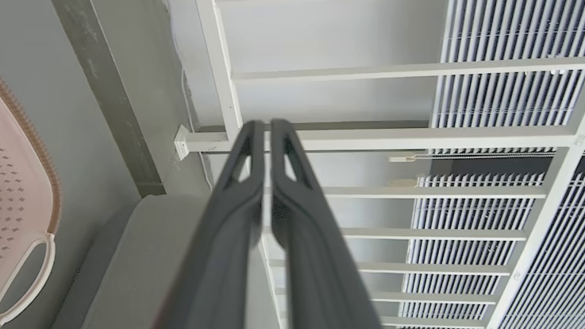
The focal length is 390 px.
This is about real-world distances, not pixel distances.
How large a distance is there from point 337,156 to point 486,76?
0.466m

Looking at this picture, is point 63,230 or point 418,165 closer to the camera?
point 63,230

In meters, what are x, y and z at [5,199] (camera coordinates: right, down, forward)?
(-0.353, 0.046, 0.448)

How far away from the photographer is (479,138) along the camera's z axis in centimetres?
93.8

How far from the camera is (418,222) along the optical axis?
123.4 centimetres

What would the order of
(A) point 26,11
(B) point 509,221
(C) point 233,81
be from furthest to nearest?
(B) point 509,221
(C) point 233,81
(A) point 26,11

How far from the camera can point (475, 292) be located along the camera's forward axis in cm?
139.8

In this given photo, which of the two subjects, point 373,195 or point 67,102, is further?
point 373,195

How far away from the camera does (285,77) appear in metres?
0.848

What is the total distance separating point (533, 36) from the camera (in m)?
0.781

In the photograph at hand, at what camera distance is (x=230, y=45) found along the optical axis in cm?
93.9

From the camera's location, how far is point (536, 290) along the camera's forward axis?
141.5 centimetres

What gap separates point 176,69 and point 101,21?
35.0cm

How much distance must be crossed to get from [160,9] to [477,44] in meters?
0.715

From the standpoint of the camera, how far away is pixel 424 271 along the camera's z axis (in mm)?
1321

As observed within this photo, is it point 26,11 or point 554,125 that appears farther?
point 554,125

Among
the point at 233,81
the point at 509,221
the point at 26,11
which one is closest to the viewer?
the point at 26,11

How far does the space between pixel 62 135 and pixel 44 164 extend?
9.31 inches

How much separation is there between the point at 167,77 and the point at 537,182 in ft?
3.308

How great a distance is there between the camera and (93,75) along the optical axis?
2.306ft

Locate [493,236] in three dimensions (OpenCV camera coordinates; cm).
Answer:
(57.0, 20.0, 119.4)

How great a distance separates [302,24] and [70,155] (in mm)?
578

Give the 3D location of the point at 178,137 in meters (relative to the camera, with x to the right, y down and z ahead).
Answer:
(-0.296, -0.069, 0.987)
